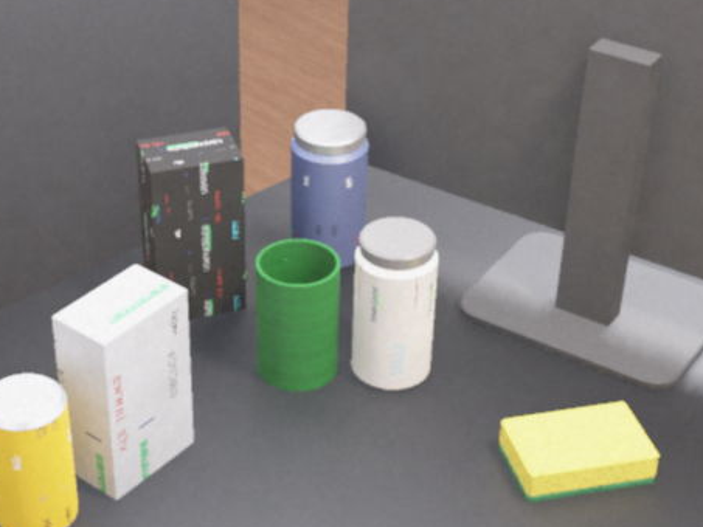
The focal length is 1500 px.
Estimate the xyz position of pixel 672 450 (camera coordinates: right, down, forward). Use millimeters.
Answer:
(271, 158, 1293)

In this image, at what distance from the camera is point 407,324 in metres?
1.301

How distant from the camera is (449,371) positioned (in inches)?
54.04

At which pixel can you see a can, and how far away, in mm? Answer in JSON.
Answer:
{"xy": [30, 456], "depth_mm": 1124}

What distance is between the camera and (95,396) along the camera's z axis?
1.166m

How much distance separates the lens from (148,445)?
1225 millimetres

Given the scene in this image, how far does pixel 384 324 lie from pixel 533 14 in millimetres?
303

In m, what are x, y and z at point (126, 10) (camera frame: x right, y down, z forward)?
(-0.274, -0.309, 1.818)

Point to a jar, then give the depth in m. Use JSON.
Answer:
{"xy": [394, 303], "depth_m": 1.286}

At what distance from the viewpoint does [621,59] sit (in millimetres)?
1278

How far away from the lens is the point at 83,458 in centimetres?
122.0

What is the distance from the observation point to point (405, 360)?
52.10 inches

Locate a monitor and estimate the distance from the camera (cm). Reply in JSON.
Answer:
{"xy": [641, 115], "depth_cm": 129.3}

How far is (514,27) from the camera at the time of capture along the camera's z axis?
1.351 meters
